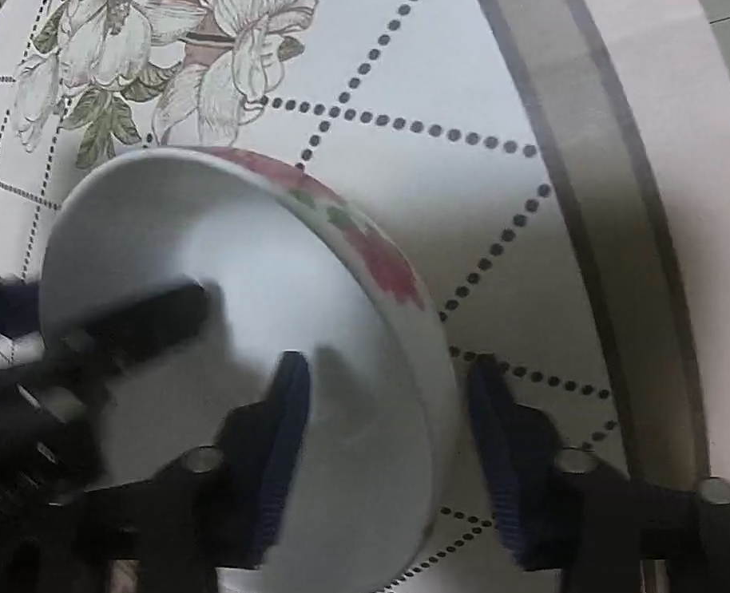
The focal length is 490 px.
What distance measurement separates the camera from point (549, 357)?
118 mm

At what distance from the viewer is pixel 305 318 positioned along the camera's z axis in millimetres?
135

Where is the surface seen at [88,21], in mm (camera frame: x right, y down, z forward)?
(-111, -104, 150)

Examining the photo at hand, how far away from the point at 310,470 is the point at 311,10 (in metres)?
0.126

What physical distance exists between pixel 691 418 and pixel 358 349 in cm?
9.1

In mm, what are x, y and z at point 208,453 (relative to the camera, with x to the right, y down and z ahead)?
(-28, 29, 83)

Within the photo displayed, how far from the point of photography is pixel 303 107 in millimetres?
125

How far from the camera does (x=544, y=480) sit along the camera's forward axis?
3.05 inches

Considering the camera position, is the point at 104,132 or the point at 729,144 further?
the point at 104,132

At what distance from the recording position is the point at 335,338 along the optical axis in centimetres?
13.2

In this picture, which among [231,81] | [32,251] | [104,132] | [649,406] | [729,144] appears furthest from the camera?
[32,251]

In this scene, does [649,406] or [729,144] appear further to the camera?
[649,406]

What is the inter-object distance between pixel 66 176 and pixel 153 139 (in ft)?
0.192

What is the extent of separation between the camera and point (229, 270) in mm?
133

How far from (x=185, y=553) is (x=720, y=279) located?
12.2 cm

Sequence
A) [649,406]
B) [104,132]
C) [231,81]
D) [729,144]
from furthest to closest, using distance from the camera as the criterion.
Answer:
[104,132], [231,81], [649,406], [729,144]

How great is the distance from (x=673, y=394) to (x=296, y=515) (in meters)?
0.103

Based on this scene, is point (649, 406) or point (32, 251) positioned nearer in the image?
point (649, 406)

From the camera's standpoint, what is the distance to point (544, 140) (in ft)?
0.342

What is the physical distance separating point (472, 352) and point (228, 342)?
2.79 inches

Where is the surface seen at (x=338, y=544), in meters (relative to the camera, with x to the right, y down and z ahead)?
(-0.007, 0.060, 0.108)

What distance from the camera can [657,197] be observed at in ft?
0.320

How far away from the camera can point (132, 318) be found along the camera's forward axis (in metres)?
0.111
